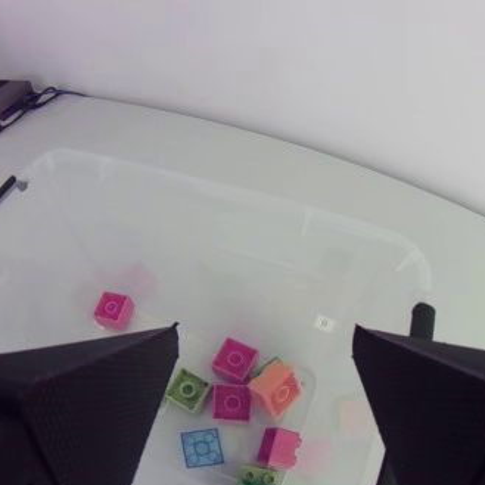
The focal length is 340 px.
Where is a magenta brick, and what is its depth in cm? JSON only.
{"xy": [235, 360], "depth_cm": 28.0}
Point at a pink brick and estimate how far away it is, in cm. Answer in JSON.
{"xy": [280, 442], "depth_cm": 22.8}
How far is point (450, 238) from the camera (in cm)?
40.8
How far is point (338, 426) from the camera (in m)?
0.266
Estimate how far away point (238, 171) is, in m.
0.467
